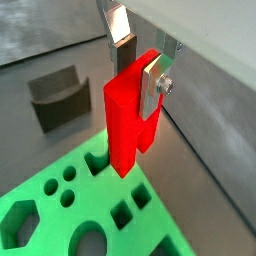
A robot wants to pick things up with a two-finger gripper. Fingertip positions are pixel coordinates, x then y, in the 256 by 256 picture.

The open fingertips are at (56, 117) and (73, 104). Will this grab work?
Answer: No

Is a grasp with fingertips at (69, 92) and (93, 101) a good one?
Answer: Yes

